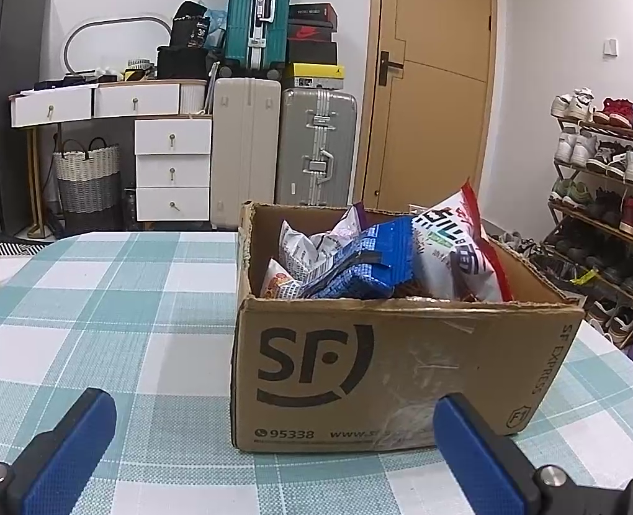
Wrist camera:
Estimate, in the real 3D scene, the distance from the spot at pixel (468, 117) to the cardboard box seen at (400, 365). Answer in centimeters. They're about 299.9 centimeters apart.
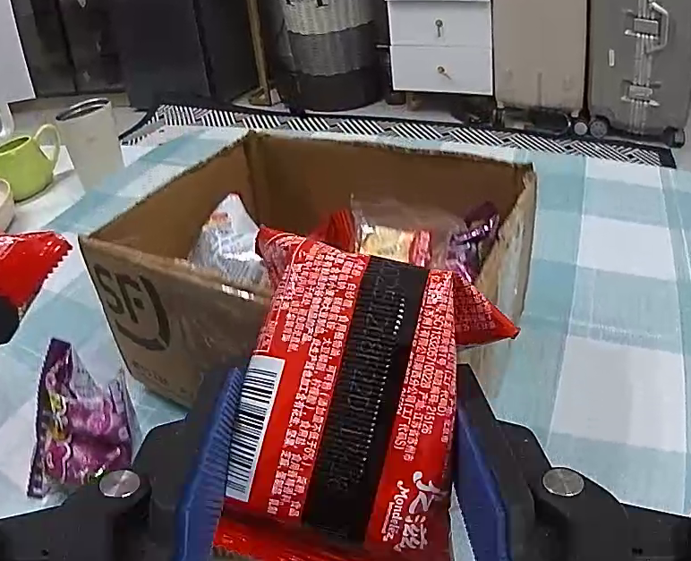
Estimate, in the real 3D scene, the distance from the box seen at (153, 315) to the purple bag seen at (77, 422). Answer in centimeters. They're about 7.1 centimeters apart.
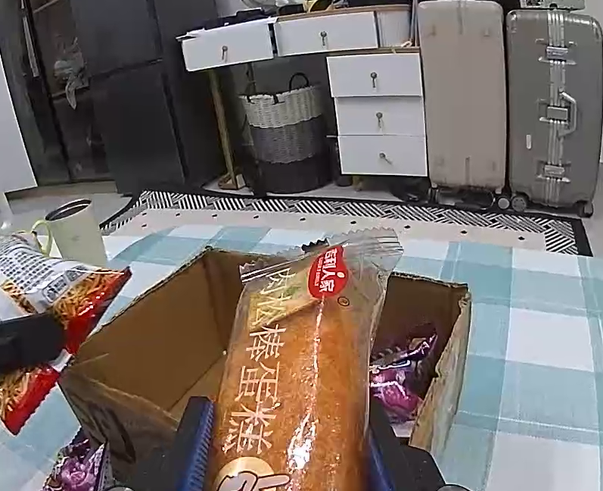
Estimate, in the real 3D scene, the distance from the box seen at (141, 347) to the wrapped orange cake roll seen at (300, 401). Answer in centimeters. They're about 22.5 centimeters apart.
